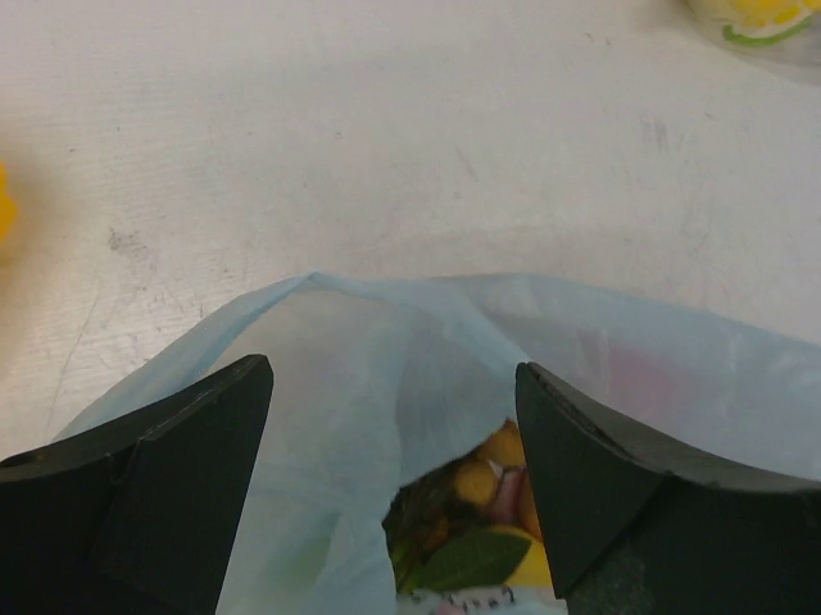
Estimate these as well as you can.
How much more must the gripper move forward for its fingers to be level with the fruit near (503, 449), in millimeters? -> Approximately 30 millimeters.
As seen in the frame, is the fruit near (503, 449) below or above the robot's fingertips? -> In the frame, the fruit near (503, 449) is below the robot's fingertips.
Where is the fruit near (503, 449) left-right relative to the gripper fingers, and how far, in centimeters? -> 5.4 centimeters to the right, approximately.
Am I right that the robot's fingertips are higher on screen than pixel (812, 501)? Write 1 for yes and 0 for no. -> 1.
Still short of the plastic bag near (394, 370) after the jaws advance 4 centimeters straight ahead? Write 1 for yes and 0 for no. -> 1
